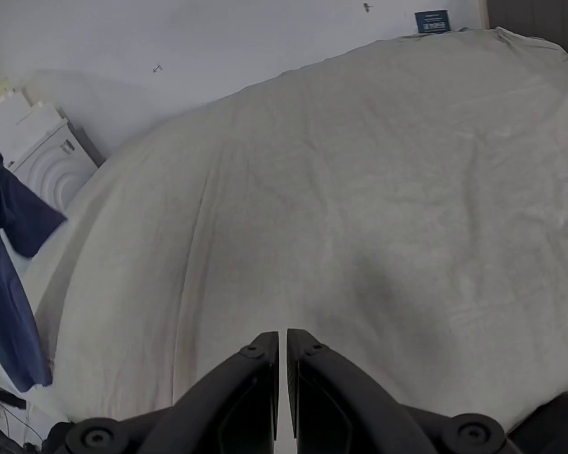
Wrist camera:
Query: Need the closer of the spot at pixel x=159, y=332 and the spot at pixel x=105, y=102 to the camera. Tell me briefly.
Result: Should be the spot at pixel x=159, y=332.
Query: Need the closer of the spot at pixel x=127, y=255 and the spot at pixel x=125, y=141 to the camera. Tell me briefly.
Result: Should be the spot at pixel x=127, y=255.
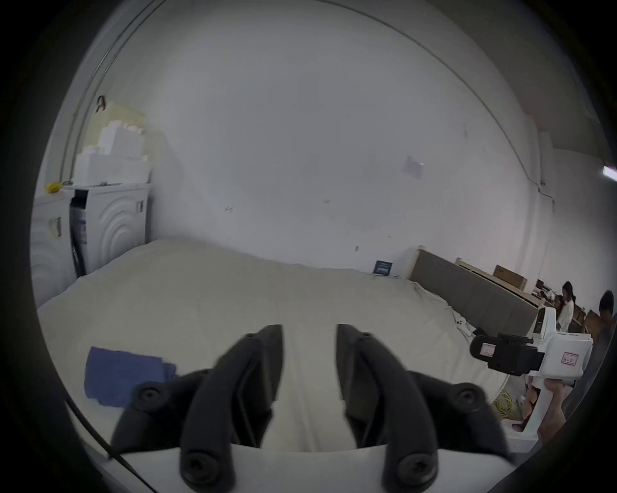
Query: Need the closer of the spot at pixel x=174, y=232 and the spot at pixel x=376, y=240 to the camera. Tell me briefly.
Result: Should be the spot at pixel x=174, y=232.
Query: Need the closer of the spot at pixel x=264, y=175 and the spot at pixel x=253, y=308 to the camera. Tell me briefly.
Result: Should be the spot at pixel x=253, y=308.
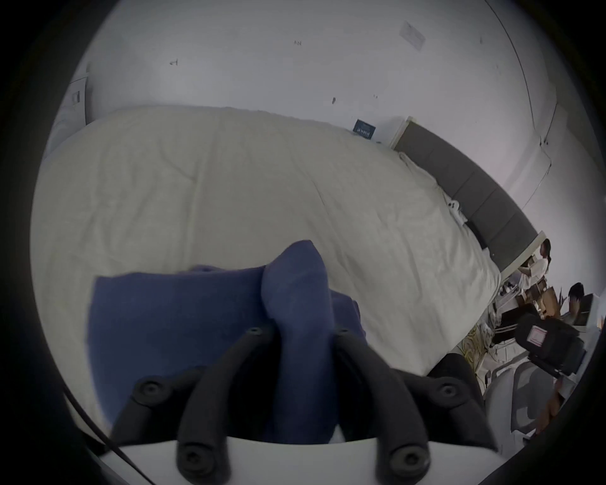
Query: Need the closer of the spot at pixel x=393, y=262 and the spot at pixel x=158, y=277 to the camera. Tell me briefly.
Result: Should be the spot at pixel x=158, y=277.
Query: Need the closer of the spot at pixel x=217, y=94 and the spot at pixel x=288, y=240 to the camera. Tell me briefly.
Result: Should be the spot at pixel x=288, y=240.
